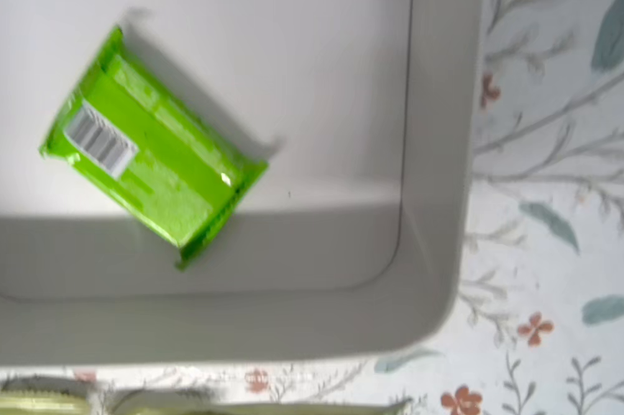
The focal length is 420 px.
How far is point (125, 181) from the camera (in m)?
0.160
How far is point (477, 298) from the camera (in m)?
0.188
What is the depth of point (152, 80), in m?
0.154
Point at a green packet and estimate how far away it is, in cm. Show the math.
Pixel: (127, 133)
Edges: (110, 197), (185, 107)
Size in the image = √((185 − 110)² + (197 − 107)²) = 117 px
Physical size ≈ 4.3 cm
Depth = focal length × physical size / size in the image = 420 × 4.3 / 117 = 15.4 cm
